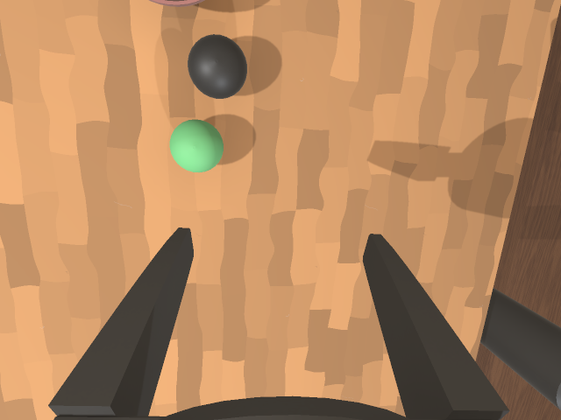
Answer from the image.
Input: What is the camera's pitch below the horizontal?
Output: Around 73°.
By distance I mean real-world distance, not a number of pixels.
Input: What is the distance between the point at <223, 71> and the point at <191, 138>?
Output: Around 0.050 m.
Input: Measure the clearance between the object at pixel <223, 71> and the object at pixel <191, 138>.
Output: Around 0.018 m.
